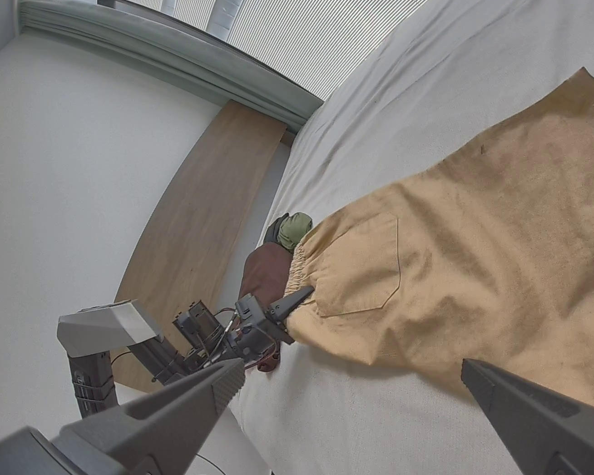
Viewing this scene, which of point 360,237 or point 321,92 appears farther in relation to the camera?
point 321,92

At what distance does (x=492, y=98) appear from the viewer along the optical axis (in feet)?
0.654

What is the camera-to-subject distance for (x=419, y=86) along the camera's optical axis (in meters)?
0.367

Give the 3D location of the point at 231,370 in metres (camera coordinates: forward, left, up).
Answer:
(0.087, 0.028, -0.052)

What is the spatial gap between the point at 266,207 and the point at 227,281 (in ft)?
1.340

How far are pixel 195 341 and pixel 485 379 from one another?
1.193 feet

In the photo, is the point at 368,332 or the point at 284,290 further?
the point at 284,290

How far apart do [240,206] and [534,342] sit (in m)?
1.150

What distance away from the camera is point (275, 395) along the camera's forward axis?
0.423 m

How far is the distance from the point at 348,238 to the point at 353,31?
45.90 inches

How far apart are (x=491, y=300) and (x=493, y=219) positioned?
74 millimetres

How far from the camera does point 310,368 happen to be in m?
0.349

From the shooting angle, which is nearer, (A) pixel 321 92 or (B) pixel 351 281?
(B) pixel 351 281

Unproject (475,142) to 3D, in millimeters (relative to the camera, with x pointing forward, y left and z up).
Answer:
(190, -181, 104)

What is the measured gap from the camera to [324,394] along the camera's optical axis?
295 mm

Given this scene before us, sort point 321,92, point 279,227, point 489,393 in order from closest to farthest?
point 489,393, point 279,227, point 321,92

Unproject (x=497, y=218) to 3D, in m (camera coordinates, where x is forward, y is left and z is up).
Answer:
(0.157, -0.172, 0.018)

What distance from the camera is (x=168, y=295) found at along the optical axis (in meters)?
0.900

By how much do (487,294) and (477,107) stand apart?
0.241m

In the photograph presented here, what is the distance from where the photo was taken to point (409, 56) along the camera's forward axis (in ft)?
1.525

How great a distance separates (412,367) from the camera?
0.181 metres

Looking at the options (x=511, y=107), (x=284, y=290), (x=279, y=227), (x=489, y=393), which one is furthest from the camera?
(x=279, y=227)

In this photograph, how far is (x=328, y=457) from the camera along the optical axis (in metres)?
0.232
